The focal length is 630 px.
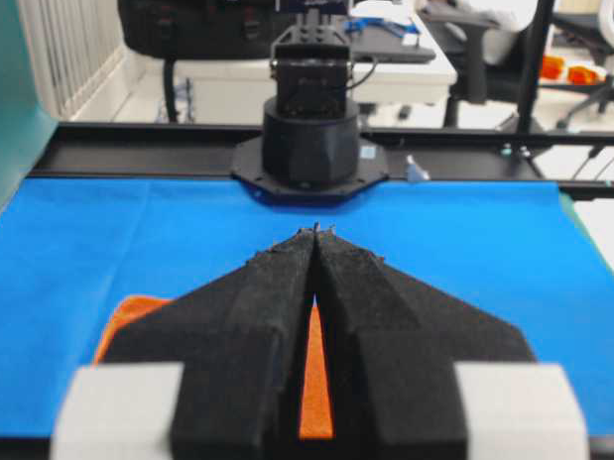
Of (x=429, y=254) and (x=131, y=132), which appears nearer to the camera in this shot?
(x=429, y=254)

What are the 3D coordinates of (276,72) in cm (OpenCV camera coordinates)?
(-3.7, -18.7, 74.9)

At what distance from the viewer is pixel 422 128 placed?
979mm

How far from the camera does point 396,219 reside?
0.76 m

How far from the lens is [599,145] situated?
95.4cm

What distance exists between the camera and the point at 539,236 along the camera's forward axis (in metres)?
0.73

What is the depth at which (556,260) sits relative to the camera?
69.1cm

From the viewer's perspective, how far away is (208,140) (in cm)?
95.0

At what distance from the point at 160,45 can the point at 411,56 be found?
592 millimetres

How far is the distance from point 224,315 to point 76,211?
72.5 cm

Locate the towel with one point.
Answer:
[314,378]

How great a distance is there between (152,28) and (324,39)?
2.643 feet

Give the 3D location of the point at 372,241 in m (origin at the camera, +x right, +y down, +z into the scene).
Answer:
(0.074, 0.013, 0.717)

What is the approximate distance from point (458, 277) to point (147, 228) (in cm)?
35.4

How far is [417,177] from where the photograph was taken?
33.33 inches

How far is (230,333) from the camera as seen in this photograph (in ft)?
0.26

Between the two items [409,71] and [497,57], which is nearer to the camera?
[409,71]

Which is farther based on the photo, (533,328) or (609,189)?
(609,189)
